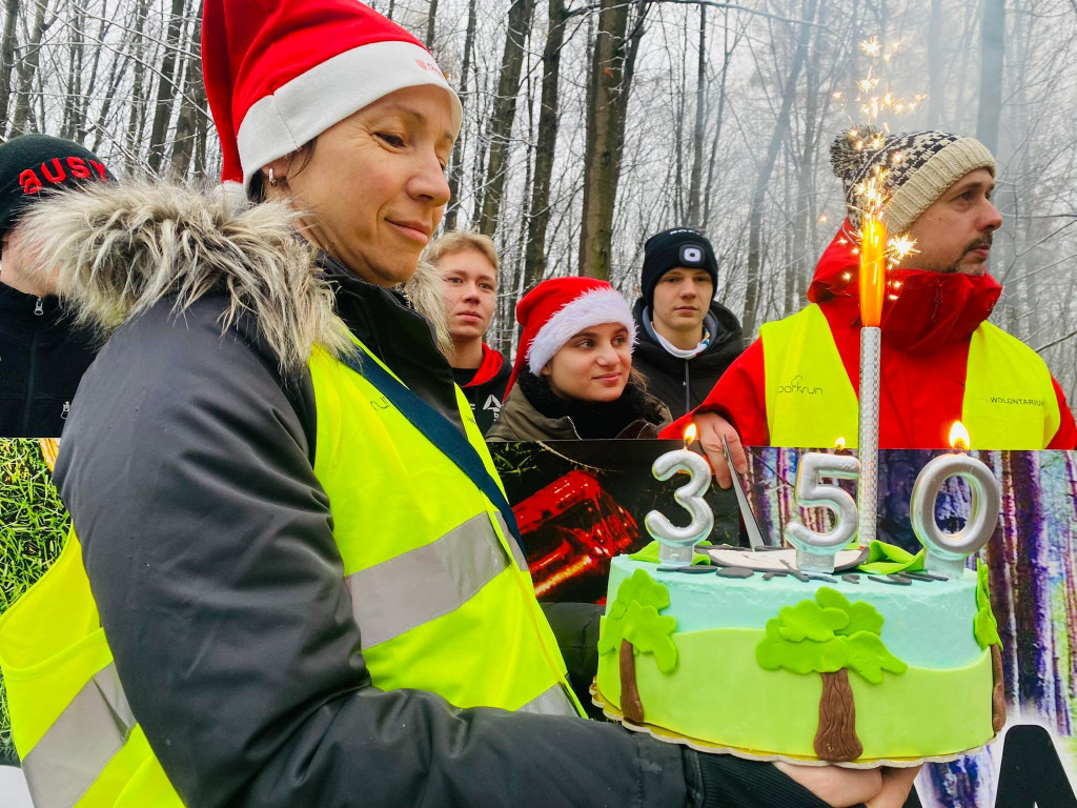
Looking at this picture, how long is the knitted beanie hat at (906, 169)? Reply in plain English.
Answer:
Maybe 22.3 centimetres.
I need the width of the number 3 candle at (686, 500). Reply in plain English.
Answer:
My estimate is 4.8 centimetres.
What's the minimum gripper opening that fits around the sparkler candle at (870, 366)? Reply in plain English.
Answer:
1.3 centimetres or so.
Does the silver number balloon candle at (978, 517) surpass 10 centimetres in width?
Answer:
Nope.
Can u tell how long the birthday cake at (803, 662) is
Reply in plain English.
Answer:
around 28.3 centimetres
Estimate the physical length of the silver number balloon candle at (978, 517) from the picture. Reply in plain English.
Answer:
I'd say 10.7 centimetres.
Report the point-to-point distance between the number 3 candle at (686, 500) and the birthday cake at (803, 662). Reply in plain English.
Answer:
Close to 15.8 centimetres.
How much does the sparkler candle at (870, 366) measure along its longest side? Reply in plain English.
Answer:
It's about 29.7 centimetres long.
